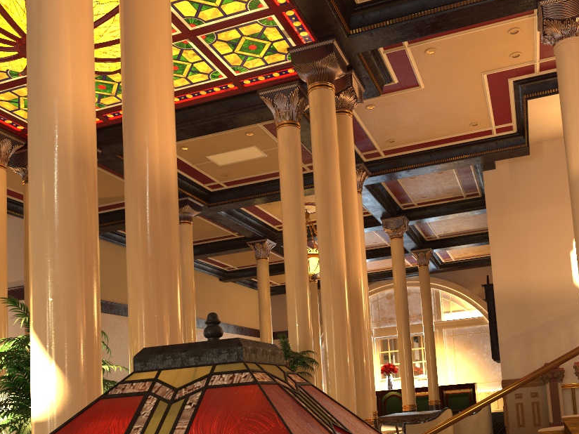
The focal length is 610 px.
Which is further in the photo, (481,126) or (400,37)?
(481,126)

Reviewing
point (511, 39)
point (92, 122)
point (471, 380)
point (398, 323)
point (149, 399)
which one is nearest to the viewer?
point (149, 399)

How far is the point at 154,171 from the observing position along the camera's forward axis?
14.1 ft

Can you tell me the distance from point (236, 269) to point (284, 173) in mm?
13508

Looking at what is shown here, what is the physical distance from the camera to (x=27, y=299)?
10.7 m

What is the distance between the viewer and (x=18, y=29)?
7.67 m

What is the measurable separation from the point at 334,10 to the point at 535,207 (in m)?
7.04

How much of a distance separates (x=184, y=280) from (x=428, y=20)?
7.78 metres

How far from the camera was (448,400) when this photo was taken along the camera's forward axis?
65.8ft

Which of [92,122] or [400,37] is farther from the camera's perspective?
[400,37]

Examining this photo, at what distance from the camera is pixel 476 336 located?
2298cm

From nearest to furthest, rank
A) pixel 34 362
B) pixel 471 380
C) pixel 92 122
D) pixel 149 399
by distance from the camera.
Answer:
pixel 149 399, pixel 34 362, pixel 92 122, pixel 471 380

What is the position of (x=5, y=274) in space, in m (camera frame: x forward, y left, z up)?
(10.17, 4.47, -0.94)

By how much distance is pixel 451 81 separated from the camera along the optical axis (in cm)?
1034

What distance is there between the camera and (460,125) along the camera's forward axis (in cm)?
1190

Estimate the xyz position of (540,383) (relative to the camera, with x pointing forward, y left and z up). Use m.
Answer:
(11.76, -5.16, -3.34)

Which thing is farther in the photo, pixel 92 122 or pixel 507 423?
pixel 507 423

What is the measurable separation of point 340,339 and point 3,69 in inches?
242

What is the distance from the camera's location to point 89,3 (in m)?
3.93

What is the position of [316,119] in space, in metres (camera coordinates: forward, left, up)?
(8.46, -0.35, 1.25)

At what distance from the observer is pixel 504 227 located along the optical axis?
12.9 m

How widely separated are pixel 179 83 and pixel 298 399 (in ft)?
32.7

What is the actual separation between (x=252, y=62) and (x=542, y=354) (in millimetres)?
7961
